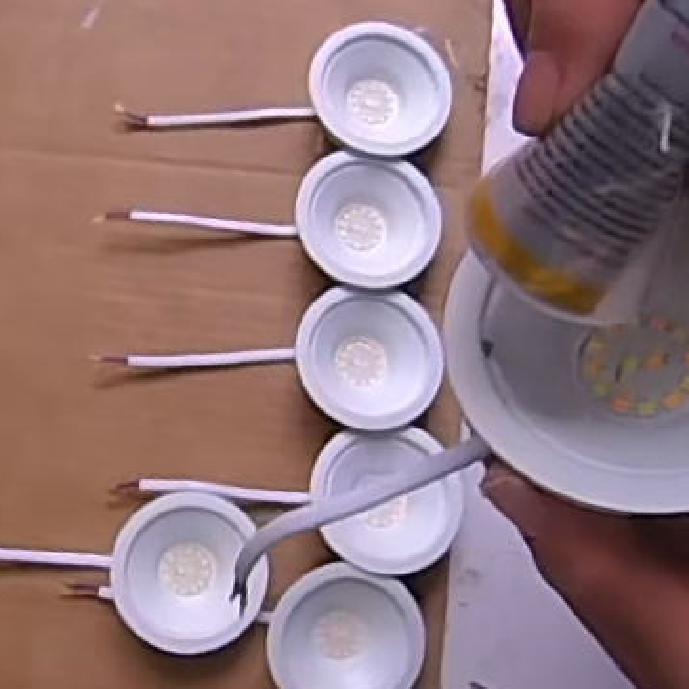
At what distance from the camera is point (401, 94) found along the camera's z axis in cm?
57.9

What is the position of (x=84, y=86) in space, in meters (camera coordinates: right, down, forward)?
(-0.139, -0.137, 0.582)

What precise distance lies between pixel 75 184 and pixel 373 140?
159 mm

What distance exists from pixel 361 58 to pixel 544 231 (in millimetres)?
418

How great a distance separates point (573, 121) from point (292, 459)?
1.301 feet

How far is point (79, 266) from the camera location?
0.567 m

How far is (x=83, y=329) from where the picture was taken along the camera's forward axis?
0.559 metres

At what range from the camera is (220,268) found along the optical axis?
0.568 metres

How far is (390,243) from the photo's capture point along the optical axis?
0.550 metres

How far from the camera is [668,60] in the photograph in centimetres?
15.3

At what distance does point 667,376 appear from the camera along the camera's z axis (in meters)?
0.219

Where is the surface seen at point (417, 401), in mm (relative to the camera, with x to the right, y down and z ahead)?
(34, 27, 529)

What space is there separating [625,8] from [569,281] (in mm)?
41

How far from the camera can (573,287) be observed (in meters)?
0.177

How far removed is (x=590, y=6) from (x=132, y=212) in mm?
422

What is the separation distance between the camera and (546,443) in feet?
0.658

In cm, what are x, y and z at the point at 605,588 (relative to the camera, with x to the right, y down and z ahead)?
(4.7, 4.4, 20.3)

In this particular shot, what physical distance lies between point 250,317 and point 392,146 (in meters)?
0.112
